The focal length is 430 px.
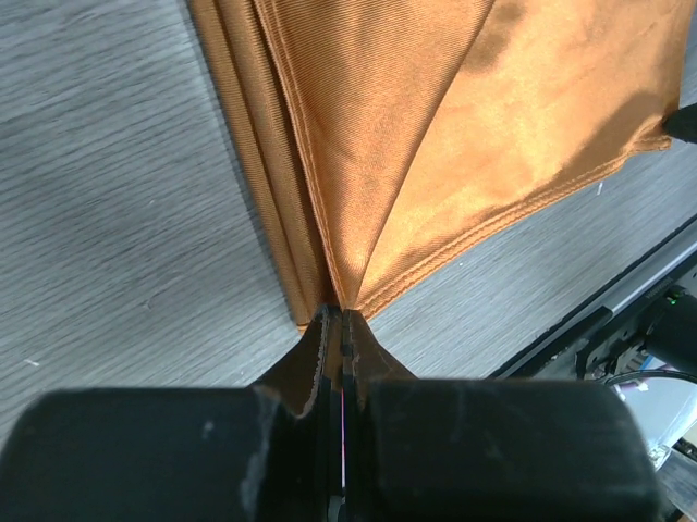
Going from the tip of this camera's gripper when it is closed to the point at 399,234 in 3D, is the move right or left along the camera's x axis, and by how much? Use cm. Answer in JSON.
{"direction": "right", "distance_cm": 2.4}

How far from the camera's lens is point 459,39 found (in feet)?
0.494

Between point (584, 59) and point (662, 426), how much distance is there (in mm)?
662

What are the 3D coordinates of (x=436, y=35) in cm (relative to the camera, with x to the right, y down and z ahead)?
(3.0, -7.8, 14.5)

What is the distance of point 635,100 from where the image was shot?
0.738 ft

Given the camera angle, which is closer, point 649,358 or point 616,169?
point 616,169

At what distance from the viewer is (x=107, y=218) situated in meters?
0.120

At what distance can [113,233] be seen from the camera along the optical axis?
123 mm

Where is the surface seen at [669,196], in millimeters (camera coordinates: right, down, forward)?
(236, -50, 312)

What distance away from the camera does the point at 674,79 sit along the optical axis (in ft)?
0.764

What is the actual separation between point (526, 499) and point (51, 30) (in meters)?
0.126

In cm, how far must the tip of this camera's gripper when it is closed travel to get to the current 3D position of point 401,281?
4.8

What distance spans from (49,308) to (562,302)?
0.958 ft

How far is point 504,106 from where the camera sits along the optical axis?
0.587 ft

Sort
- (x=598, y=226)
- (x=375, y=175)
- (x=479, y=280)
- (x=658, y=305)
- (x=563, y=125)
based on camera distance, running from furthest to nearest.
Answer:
1. (x=658, y=305)
2. (x=598, y=226)
3. (x=479, y=280)
4. (x=563, y=125)
5. (x=375, y=175)

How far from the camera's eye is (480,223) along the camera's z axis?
201 millimetres

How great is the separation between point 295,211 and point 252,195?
0.050 feet

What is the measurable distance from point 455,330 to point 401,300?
0.177ft

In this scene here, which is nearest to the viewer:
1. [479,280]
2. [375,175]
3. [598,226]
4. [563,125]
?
[375,175]

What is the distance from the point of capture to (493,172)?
19.2 cm

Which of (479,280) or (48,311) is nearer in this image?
(48,311)

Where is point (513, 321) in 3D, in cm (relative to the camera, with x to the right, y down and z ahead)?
(10.4, 3.7, 27.0)

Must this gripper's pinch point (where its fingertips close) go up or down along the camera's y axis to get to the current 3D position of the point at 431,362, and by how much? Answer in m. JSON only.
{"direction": "down", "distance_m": 0.038}

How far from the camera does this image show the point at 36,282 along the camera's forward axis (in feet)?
0.386

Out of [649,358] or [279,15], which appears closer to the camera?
[279,15]

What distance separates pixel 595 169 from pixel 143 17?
0.219 metres

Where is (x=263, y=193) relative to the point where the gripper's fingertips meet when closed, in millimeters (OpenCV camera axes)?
(-25, -41, -10)
